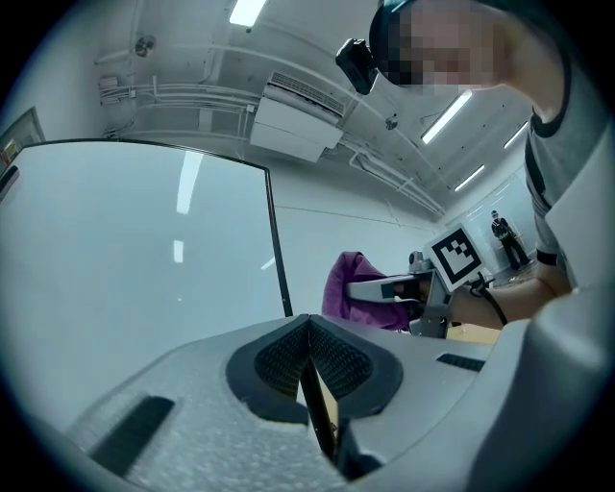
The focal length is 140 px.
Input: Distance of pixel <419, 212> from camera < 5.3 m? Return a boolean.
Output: True
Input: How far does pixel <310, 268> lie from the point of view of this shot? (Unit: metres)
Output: 1.208 m
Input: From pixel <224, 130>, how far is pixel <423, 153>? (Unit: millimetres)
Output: 4003 mm
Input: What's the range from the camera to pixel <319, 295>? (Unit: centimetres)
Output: 112.8 cm
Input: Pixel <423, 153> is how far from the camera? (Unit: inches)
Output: 100.2 in
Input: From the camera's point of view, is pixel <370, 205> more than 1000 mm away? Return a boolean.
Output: True
